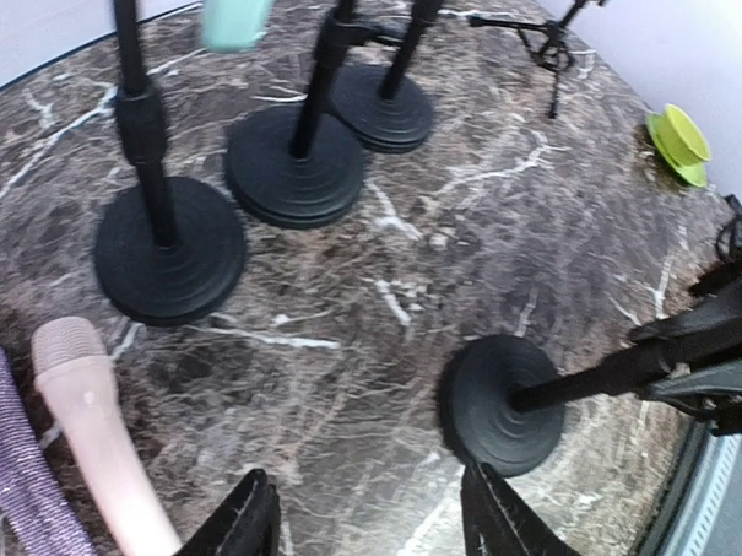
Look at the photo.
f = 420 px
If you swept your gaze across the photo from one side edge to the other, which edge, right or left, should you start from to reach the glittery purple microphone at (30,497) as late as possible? right
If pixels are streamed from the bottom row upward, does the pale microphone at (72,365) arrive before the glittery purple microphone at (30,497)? no
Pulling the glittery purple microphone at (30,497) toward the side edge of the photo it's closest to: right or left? left
